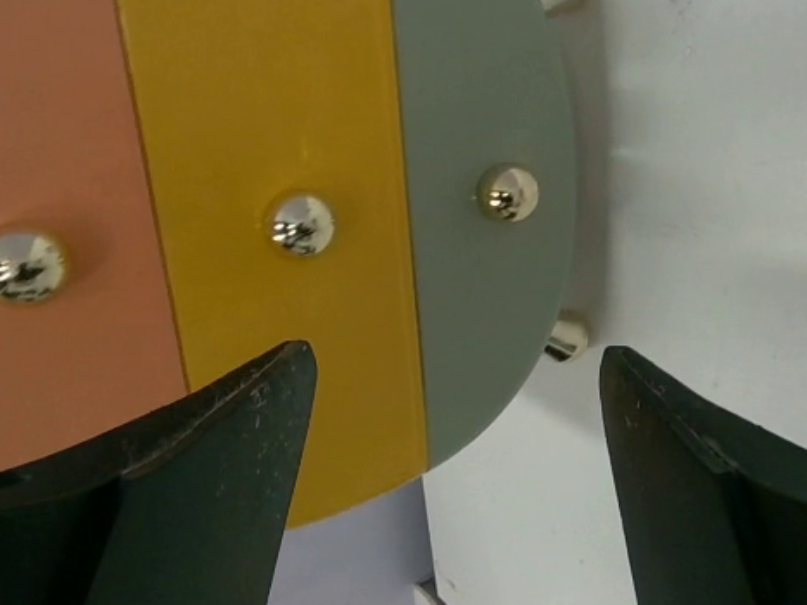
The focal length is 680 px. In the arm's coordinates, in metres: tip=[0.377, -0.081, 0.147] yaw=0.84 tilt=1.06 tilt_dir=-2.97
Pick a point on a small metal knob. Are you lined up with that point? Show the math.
Small metal knob: at (301, 220)
Where the gripper would land if it went straight down: (790, 261)
Error right in the picture ~ -0.073 m
Error up in the picture ~ 0.017 m
Picture right, in the arm's axes = (cos(yaw), sin(yaw)) = (cos(0.84), sin(0.84)) = (0.667, 0.745)
Picture up, in the arm's axes = (-sin(yaw), cos(yaw)) = (-0.745, 0.667)
Move = error right * picture right + error up * picture up = -0.073 * (0.667, 0.745) + 0.017 * (-0.745, 0.667) = (-0.061, -0.043) m
Target = tip + move = (0.377, -0.081) + (-0.061, -0.043) = (0.316, -0.124) m
Length of the move = sqrt((-0.061)**2 + (-0.043)**2) = 0.075 m
Lined up (within 0.02 m)? 0.075 >= 0.02, so no
